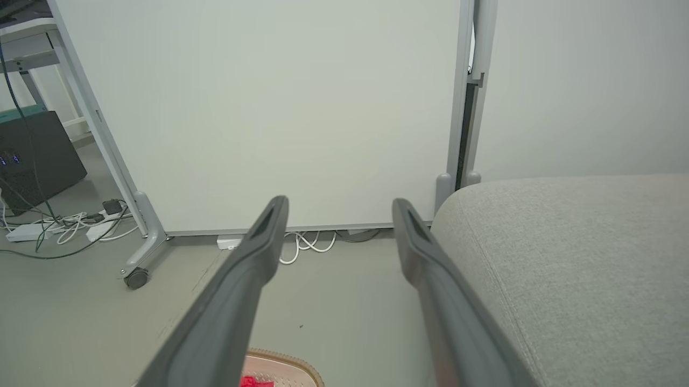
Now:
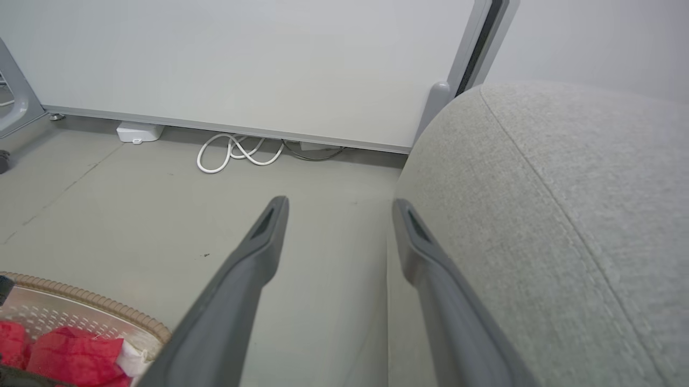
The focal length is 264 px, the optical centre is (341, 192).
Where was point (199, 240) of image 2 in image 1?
[292, 315]
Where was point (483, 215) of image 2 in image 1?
[462, 270]
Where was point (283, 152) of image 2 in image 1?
[336, 239]
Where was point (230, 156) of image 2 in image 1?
[299, 248]
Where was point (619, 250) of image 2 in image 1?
[507, 277]
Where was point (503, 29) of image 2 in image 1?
[475, 135]
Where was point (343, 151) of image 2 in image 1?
[381, 230]
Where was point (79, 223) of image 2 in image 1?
hidden
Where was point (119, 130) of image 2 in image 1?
[218, 241]
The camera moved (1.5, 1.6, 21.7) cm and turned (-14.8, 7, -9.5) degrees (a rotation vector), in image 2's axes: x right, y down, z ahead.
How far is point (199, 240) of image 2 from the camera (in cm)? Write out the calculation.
Same point in image 1: (292, 315)
Lens distortion: small
Corrected for the turn = (292, 315) rotated by (14.8, -7, 9.5) degrees = (249, 231)
Disparity in x = 249 - 199 = 50 px
Pixels from centre = 249 - 341 = -92 px
Depth = (focal length × move right - pixels from centre × move ahead) / disparity = (264 × 1.5 - (-92) × 21.7) / 50 = (396 - (-1996.4)) / 50 = 2392.4 / 50 = 47.8 cm
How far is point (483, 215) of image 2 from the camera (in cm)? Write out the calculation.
Same point in image 1: (462, 270)
Lens distortion: small
Corrected for the turn = (462, 270) rotated by (14.8, -7, 9.5) degrees = (413, 213)
Disparity in x = 413 - 483 = -70 px
Pixels from centre = 413 - 341 = 72 px
Depth = (focal length × move right - pixels from centre × move ahead) / disparity = (264 × 1.5 - 72 × 21.7) / (-70) = (396 - 1562.4) / (-70) = -1166.4 / (-70) = 16.7 cm
